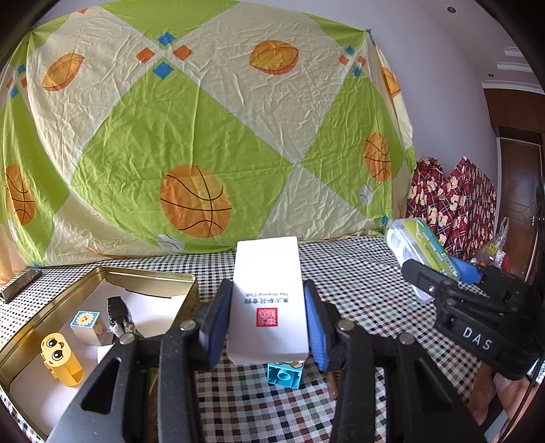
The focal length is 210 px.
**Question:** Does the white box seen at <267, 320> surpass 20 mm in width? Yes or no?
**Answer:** yes

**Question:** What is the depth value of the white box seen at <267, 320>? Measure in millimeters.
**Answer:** 98 mm

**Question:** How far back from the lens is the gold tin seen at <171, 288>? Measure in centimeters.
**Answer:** 28.2 cm

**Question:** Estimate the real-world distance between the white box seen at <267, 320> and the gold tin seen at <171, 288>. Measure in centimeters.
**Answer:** 23.6 cm

